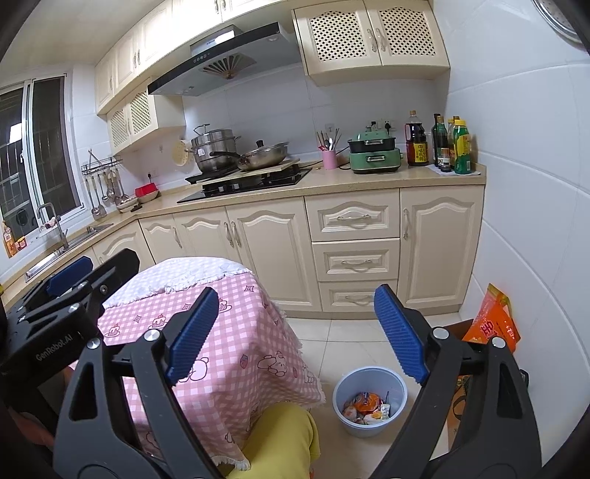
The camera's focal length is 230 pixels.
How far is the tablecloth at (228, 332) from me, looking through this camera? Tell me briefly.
0.367 m.
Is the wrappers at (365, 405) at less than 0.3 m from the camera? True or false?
False
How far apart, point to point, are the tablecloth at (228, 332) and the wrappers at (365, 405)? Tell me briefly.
About 0.701 m apart.
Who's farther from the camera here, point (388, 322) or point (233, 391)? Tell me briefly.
I think point (233, 391).
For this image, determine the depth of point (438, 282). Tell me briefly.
The camera is 0.961 m from point (438, 282).
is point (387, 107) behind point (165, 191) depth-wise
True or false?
False
